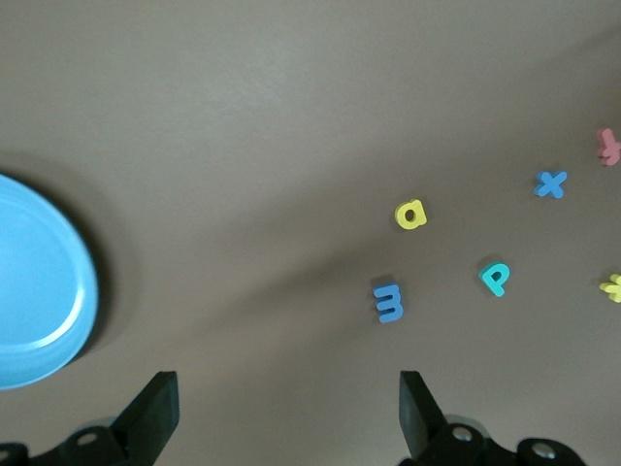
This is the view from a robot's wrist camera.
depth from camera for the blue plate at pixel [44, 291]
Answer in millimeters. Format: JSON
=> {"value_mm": 330}
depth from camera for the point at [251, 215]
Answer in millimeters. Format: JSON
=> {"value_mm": 334}
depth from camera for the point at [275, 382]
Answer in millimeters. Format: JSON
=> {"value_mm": 373}
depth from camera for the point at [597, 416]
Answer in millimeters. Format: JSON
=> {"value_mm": 409}
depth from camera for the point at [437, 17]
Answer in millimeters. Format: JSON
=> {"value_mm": 306}
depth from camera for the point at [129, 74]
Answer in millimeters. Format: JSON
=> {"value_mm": 301}
